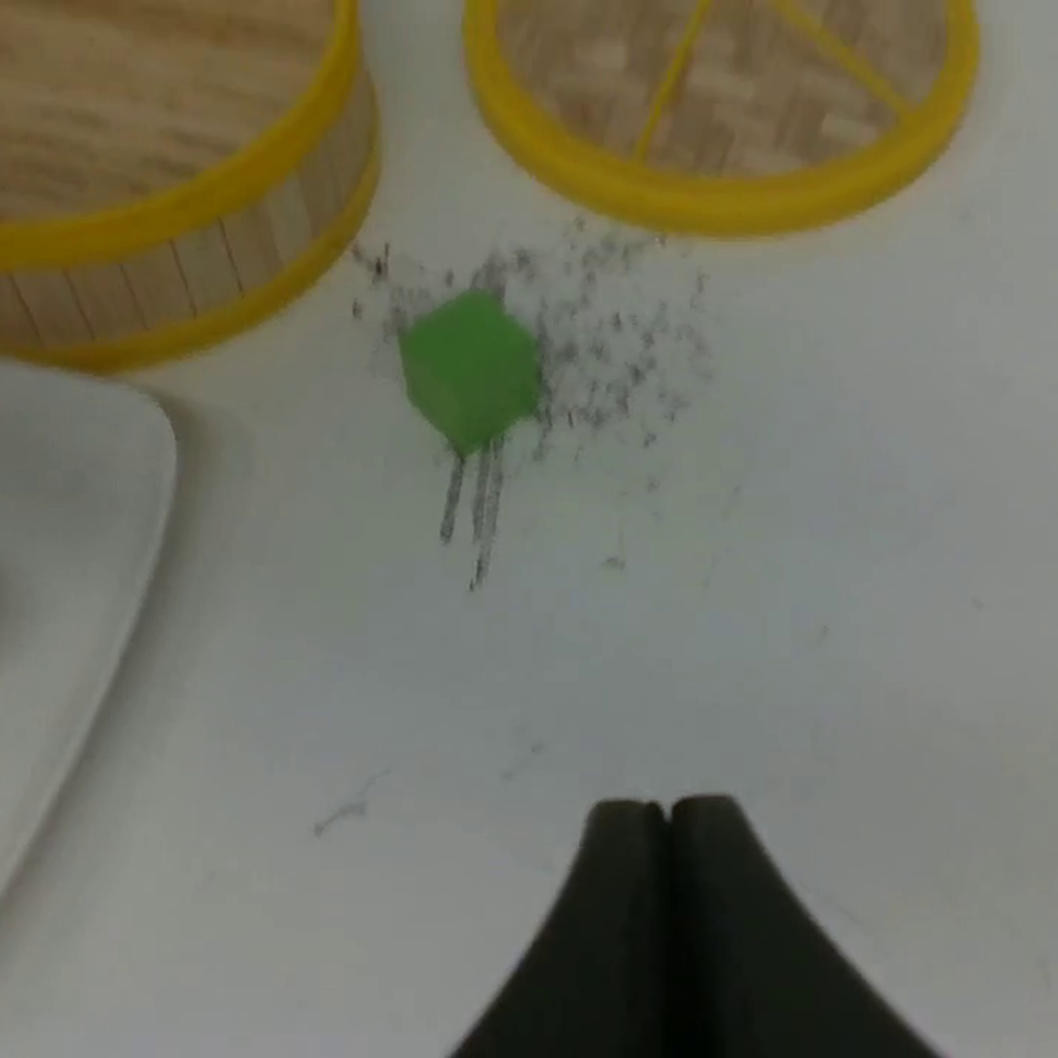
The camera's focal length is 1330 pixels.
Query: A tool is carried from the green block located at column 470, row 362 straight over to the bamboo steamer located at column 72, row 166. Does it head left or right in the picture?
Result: left
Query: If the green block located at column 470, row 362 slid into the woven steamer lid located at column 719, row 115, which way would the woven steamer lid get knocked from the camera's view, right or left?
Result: right
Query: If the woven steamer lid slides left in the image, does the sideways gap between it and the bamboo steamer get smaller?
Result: yes
